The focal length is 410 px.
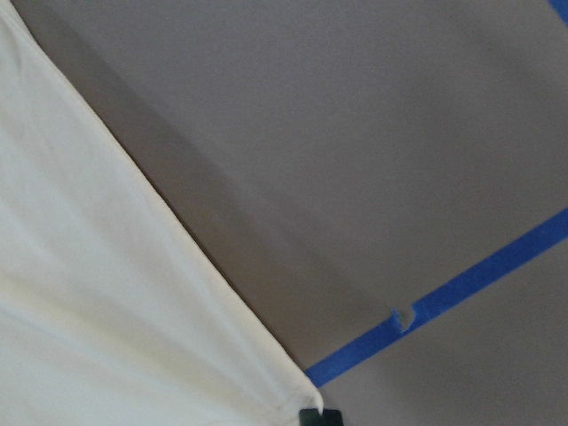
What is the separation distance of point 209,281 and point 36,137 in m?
0.121

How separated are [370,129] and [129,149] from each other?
11.9 cm

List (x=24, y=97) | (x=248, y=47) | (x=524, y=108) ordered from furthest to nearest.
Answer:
1. (x=24, y=97)
2. (x=248, y=47)
3. (x=524, y=108)

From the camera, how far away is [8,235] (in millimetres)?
220

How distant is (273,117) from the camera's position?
189 millimetres

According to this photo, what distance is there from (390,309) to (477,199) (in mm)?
60

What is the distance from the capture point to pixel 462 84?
172mm

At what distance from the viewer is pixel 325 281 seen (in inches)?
7.37

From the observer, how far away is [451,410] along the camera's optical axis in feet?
0.584

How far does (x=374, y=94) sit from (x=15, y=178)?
7.51 inches

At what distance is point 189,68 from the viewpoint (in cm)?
19.7

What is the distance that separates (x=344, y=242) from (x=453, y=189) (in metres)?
0.052

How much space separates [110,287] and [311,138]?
0.413 ft

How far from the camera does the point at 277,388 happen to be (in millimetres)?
175

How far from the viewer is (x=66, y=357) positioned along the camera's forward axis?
8.45 inches

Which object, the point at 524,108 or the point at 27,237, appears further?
the point at 27,237

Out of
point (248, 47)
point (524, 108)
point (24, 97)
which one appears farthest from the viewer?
point (24, 97)

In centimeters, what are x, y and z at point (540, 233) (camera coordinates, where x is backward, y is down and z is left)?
(-16.8, 0.9, -10.5)

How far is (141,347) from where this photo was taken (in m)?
0.203

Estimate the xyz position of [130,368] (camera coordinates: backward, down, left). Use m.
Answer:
(-0.204, 0.078, 0.077)

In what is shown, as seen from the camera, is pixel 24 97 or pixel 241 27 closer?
pixel 241 27

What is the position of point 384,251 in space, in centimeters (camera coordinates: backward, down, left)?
(-18.1, 1.8, -4.4)
